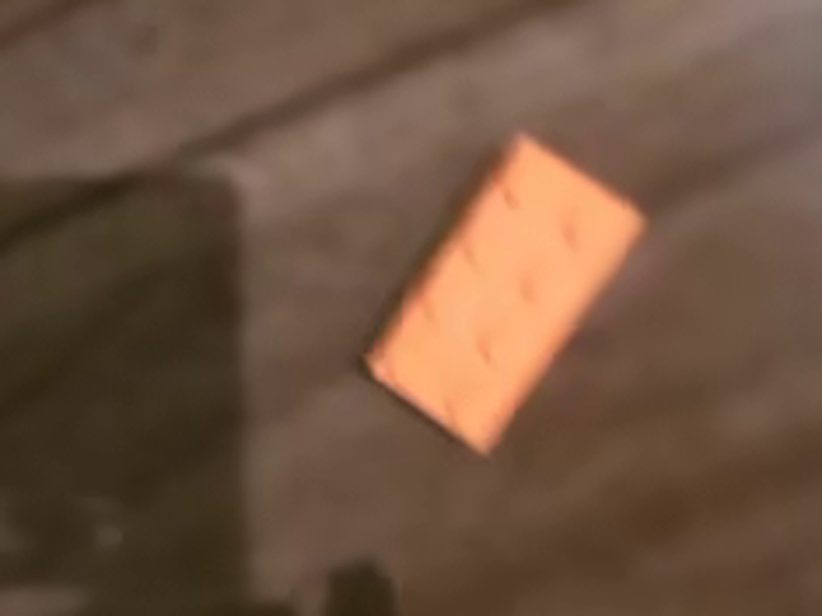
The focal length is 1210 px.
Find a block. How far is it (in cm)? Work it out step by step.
Pixel: (501, 295)
Endpoints: (423, 409), (585, 176)
Span in the image = √((585 − 423)² + (409 − 176)²) = 284 px
Real span ≈ 3.4 cm
Distance from the camera = focal length × real span / span in the image = 1210 × 3.4 / 284 = 14.5 cm
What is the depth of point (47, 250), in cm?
17.2
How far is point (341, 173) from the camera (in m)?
0.161
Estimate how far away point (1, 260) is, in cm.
17.4
